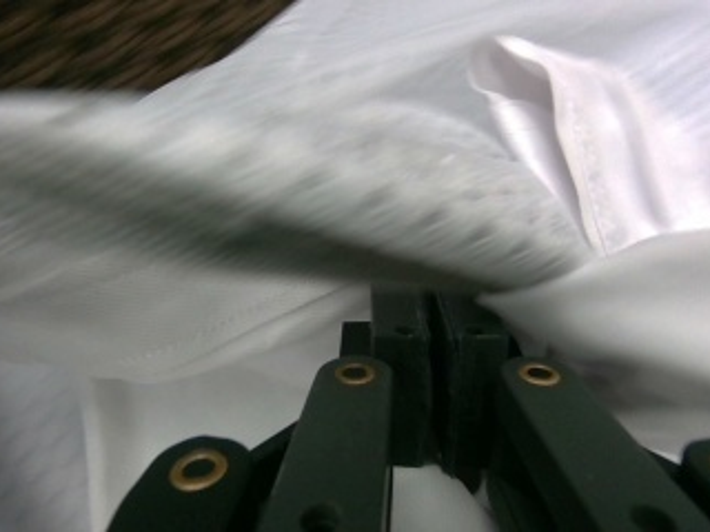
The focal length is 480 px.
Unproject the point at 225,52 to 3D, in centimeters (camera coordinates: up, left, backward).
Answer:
(8.9, 5.3, -20.2)

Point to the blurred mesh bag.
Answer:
(242, 189)

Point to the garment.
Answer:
[686,109]

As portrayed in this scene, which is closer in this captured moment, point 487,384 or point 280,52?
point 487,384

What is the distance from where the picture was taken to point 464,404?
0.076 m

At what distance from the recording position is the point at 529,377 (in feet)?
0.228

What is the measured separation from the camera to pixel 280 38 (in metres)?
0.208

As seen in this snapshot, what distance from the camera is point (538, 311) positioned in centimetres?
8.8

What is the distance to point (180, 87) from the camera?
186 mm

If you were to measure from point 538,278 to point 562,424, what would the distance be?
0.117ft

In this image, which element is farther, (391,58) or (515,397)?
(391,58)

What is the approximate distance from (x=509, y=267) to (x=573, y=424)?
0.036 m

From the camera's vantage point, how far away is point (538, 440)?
58 millimetres

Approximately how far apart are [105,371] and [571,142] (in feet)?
0.489

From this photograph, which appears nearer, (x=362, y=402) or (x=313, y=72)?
(x=362, y=402)

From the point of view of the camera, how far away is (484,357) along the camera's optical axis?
7.5 cm

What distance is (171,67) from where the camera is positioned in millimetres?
184

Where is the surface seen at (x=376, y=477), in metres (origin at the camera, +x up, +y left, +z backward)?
(-0.023, -0.002, -0.052)
